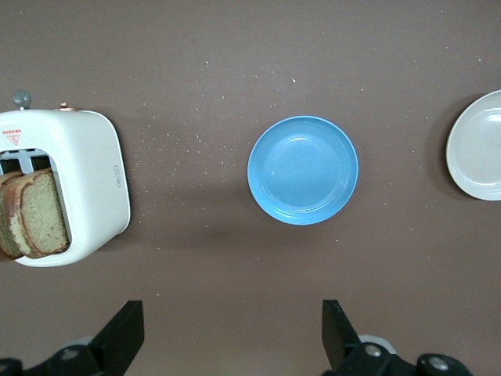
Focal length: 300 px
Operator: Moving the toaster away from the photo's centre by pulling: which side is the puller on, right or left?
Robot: left
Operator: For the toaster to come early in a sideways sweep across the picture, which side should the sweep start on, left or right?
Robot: left
